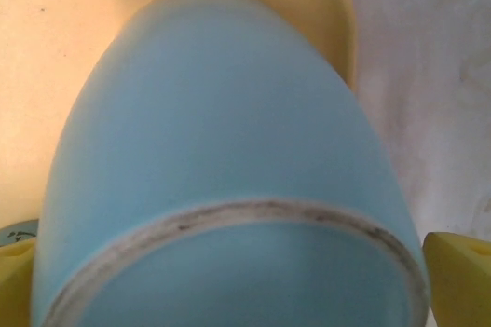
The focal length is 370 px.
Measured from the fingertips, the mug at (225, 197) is 45 mm away.
